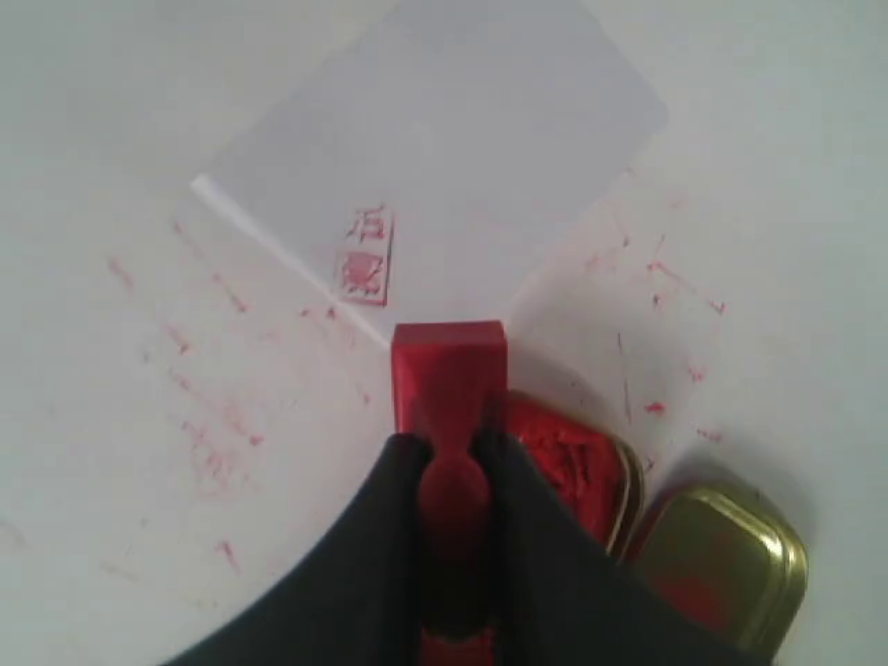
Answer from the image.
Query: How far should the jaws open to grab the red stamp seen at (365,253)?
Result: Somewhere near 1.8 centimetres.
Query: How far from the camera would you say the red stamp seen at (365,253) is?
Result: I'd say 24.7 centimetres.
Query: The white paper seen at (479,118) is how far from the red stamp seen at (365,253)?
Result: About 6.9 centimetres, straight-line.
